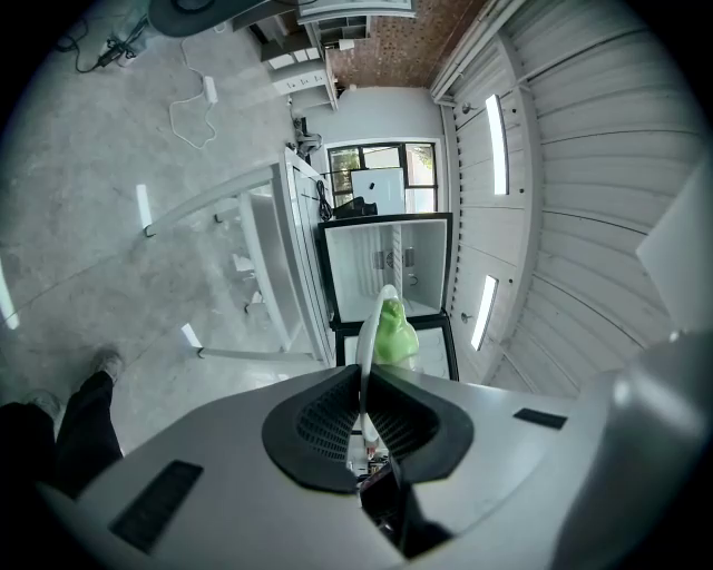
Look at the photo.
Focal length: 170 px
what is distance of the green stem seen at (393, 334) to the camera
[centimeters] Maybe 10.8cm.
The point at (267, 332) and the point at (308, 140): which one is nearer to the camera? The point at (267, 332), by the look of it.
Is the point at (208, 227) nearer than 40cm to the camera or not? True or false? False
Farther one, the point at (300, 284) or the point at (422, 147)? The point at (422, 147) is the farther one.
